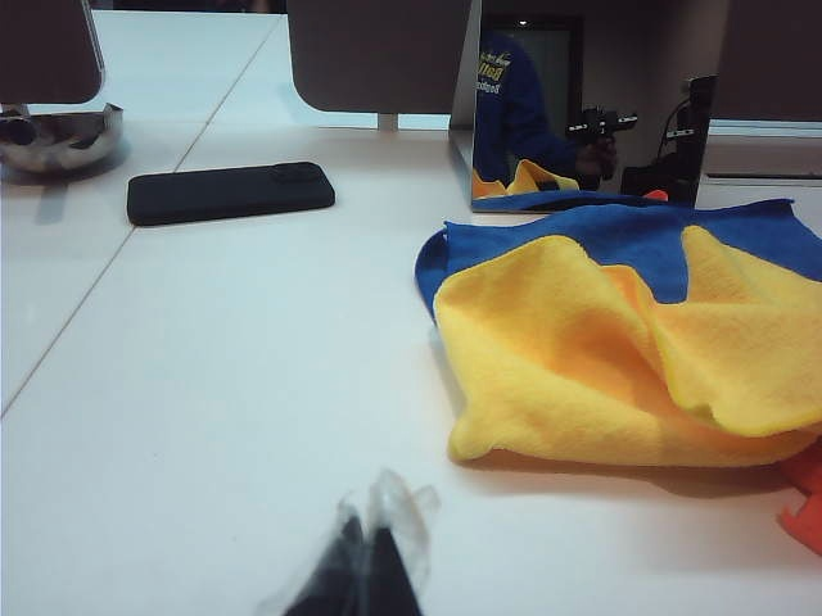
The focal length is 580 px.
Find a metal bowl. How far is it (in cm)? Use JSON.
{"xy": [57, 140], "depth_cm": 49.2}
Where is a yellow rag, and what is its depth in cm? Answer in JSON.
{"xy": [605, 359], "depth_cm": 29.6}
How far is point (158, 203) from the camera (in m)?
0.458
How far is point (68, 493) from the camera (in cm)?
25.0
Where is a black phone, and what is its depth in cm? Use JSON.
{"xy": [229, 194], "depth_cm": 47.8}
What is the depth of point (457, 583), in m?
0.225
